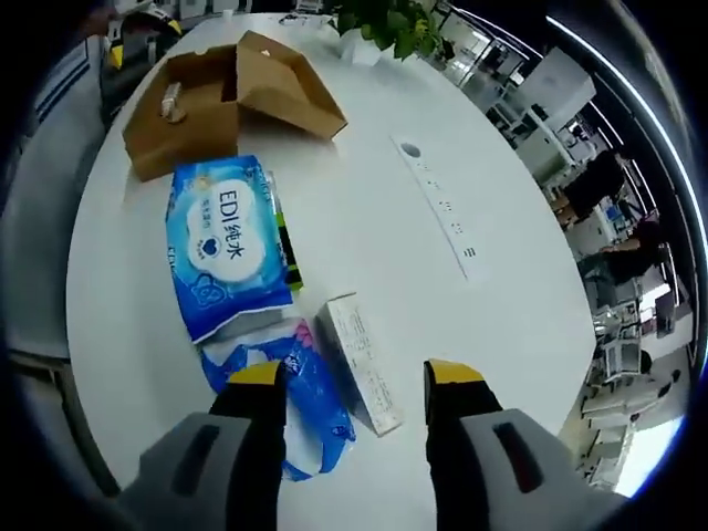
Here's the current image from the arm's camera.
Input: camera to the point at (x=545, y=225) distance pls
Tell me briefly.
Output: Somewhere near 504 mm.
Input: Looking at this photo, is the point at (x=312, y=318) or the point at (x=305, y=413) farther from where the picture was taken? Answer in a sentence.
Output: The farther one is the point at (x=312, y=318).
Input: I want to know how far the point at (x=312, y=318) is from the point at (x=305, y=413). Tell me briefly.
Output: About 101 mm apart.
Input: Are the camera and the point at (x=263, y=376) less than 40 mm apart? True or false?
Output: false
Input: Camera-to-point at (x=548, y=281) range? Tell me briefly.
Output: Somewhere near 399 mm.
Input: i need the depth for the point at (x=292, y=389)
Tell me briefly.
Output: 144 mm from the camera.
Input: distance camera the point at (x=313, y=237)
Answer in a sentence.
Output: Its depth is about 258 mm.
